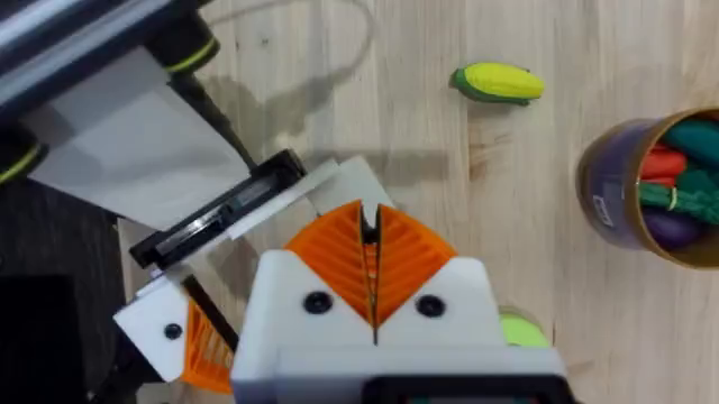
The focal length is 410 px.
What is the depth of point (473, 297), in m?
0.14
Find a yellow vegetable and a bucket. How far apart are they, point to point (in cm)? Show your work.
Yellow vegetable: at (498, 82), depth ≈ 39.2 cm
Bucket: at (608, 196), depth ≈ 37.7 cm
Offset in the image plane ≈ 14.6 cm
Depth offset = 39.2 − 37.7 = 1.5 cm
Total distance = √(offset in the image plane² + depth offset²) = √(14.6² + 1.5²) = 14.7 cm
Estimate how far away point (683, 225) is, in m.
0.38
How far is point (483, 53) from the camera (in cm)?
41.9
